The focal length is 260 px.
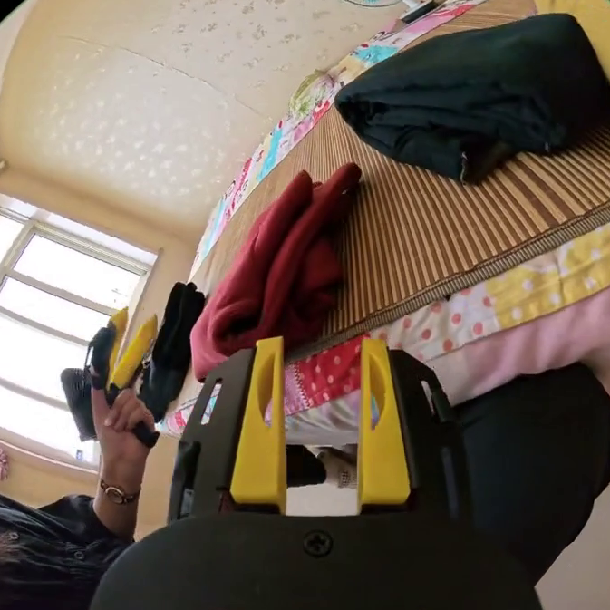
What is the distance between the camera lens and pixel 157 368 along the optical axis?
0.795 m

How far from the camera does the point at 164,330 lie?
860mm

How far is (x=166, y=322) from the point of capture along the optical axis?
0.885 metres

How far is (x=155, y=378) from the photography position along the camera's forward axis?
0.792 m

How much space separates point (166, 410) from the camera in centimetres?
80.1
